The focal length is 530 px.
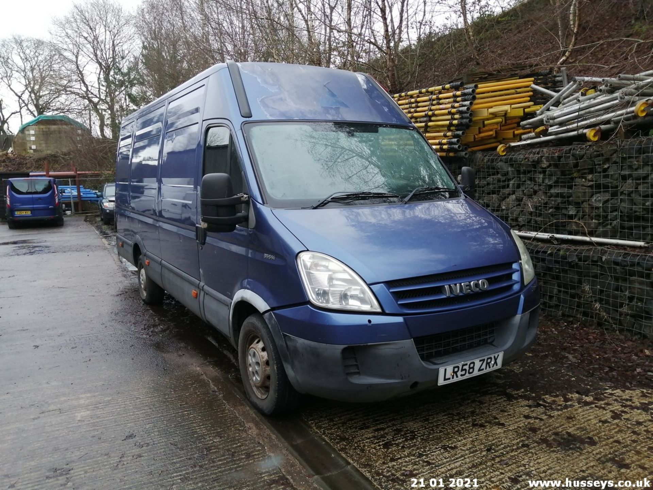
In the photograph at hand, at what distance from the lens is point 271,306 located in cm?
361

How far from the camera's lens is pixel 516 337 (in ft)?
12.0

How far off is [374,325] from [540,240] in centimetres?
417

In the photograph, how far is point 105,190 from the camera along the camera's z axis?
2288 cm

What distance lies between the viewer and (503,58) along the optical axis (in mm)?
13938

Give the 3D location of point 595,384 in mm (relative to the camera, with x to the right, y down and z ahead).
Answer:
(2187, 1134, 4281)

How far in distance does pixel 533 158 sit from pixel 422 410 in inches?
158

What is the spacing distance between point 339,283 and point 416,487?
125cm

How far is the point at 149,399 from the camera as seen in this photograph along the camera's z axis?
4379 millimetres

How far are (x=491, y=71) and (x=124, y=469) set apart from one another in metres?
8.44

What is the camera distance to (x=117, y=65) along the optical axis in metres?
40.6

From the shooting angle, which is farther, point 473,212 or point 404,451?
point 473,212

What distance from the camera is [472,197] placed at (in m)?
5.06

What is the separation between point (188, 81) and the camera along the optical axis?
561 cm

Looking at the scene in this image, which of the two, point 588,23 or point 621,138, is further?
point 588,23

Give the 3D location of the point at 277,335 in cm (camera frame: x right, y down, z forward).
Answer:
(-33, 61, 356)

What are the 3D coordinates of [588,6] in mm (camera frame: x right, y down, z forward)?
(7196, -6542, 14453)

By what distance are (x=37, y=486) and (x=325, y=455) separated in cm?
177

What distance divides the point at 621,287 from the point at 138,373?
4722 mm

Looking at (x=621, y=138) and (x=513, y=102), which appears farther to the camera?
(x=513, y=102)

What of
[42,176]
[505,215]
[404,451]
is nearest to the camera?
[404,451]

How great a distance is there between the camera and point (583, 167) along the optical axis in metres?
5.97

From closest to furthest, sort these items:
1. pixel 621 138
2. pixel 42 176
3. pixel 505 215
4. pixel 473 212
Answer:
1. pixel 473 212
2. pixel 621 138
3. pixel 505 215
4. pixel 42 176
